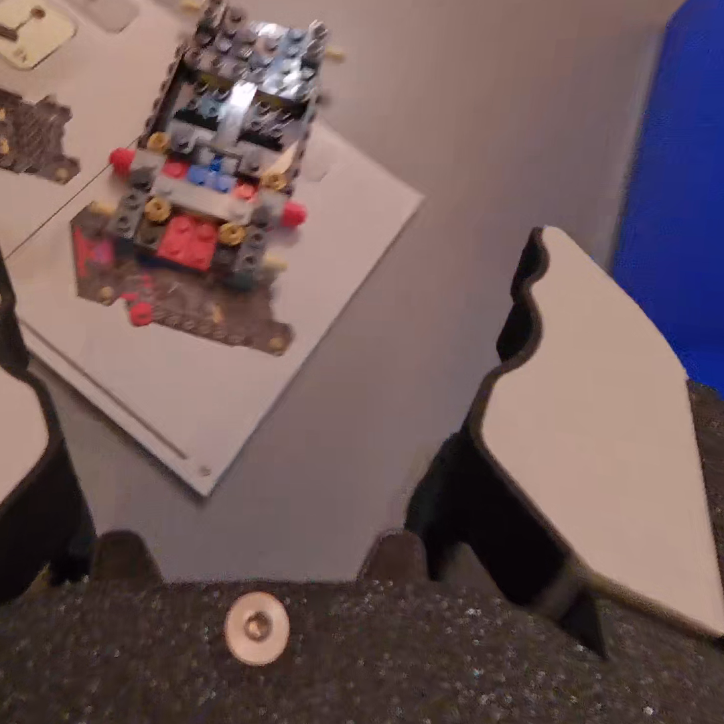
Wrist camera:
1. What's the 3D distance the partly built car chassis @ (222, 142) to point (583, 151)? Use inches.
around 6.0 inches
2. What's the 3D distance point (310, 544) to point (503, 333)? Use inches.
around 3.7 inches
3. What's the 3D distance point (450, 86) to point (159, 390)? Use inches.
around 6.6 inches
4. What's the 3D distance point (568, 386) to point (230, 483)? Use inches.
around 4.3 inches
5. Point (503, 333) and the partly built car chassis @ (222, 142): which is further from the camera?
the partly built car chassis @ (222, 142)
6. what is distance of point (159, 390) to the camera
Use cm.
around 16.1 centimeters
